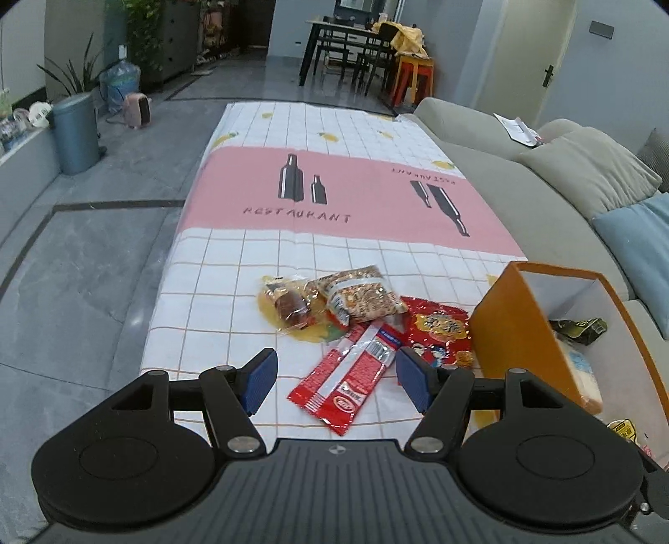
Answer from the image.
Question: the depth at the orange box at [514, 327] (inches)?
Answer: roughly 10.9in

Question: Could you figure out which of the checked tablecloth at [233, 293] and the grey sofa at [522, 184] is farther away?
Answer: the grey sofa

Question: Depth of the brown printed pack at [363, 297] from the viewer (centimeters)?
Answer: roughly 31.6cm

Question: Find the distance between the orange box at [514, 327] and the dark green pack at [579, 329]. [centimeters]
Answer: roughly 15.4cm

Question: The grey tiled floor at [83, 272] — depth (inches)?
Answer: roughly 29.7in

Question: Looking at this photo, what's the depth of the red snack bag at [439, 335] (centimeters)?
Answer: roughly 31.7cm

